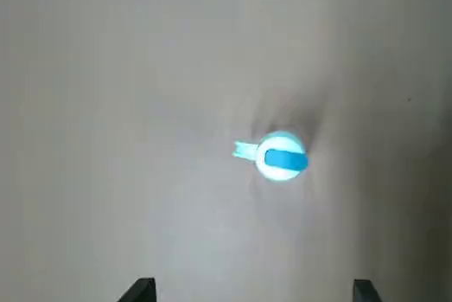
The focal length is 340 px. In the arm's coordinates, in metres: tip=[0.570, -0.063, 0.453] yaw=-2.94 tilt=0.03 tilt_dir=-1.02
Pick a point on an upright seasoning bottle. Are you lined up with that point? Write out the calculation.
Upright seasoning bottle: pixel (280, 155)
Spot straight below the gripper: (277, 180)
Error right in the picture: about 0.008 m
Error up in the picture: about 0.051 m
Picture right, in the arm's axes = (cos(yaw), sin(yaw)) = (cos(-2.94), sin(-2.94)) = (-0.980, -0.200)
Picture up, in the arm's axes = (-sin(yaw), cos(yaw)) = (0.200, -0.980)
Move = error right * picture right + error up * picture up = 0.008 * (-0.980, -0.200) + 0.051 * (0.200, -0.980) = (0.002, -0.052) m
Goal = tip + move = (0.570, -0.063) + (0.002, -0.052) = (0.572, -0.115) m
Distance to move = sqrt(0.002^2 + (-0.052)^2) = 0.052 m
Lined up (within 0.02 m)? 0.052 >= 0.02, so no
